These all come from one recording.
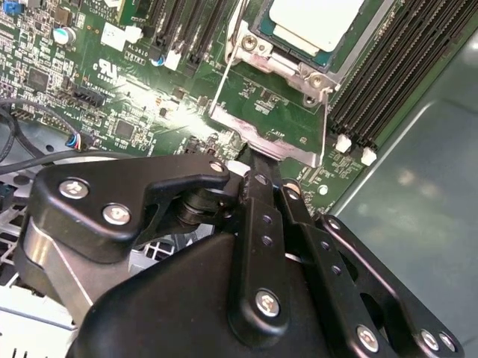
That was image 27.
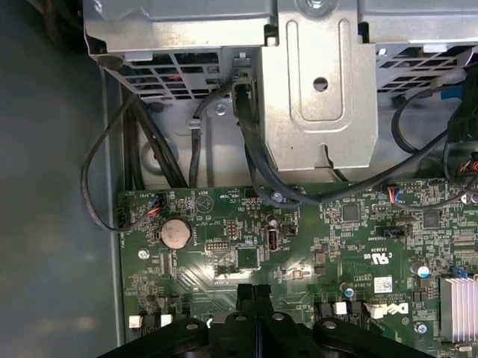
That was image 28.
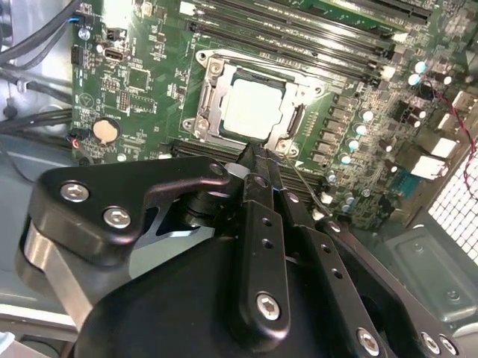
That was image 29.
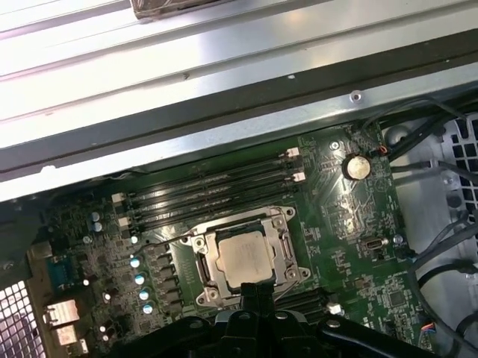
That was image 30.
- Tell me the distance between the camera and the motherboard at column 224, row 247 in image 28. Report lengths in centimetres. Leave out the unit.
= 20.8
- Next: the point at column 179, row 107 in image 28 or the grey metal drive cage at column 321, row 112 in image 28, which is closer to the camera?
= grey metal drive cage at column 321, row 112 in image 28
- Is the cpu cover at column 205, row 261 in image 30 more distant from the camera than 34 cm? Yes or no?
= no
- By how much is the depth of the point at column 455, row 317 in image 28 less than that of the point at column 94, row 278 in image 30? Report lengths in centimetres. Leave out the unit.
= 5.3
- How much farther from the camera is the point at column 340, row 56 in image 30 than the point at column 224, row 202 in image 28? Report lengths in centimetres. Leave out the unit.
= 7.4
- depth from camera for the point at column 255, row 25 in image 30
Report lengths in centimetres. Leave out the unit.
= 27.7
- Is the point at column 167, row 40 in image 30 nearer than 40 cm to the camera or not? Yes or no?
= yes
